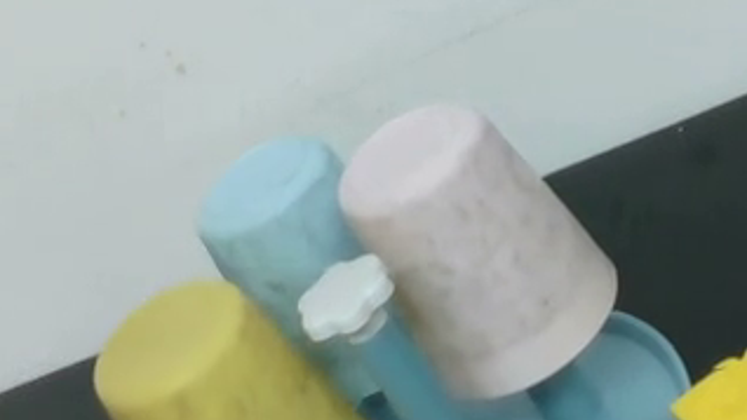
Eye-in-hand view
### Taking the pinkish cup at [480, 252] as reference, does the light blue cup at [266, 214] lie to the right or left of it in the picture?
left

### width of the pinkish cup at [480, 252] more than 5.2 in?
No

